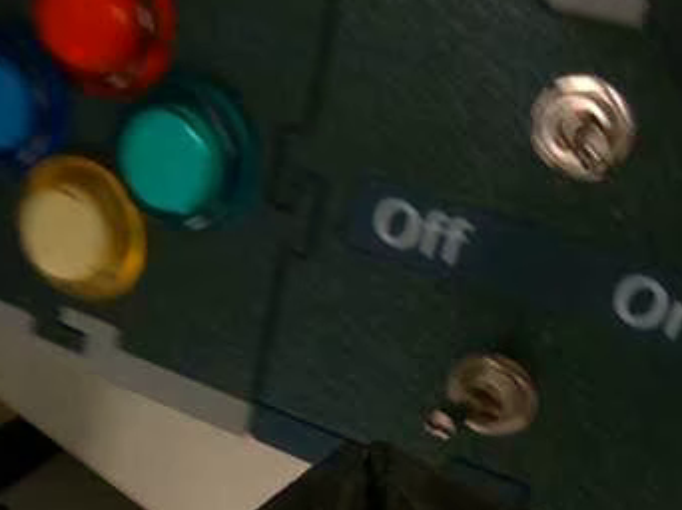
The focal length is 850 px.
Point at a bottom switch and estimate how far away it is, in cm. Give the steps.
Position in the image: (491, 391)
Opposite edges: (443, 397), (537, 397)
Size in pixels = 537 - 443 = 94 px
Real size ~ 1.9 cm
Distance = focal length * real size / size in pixels = 850 * 1.9 / 94 = 17.2 cm
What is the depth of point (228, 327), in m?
0.191
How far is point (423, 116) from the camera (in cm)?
16.0
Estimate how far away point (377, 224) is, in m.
0.170
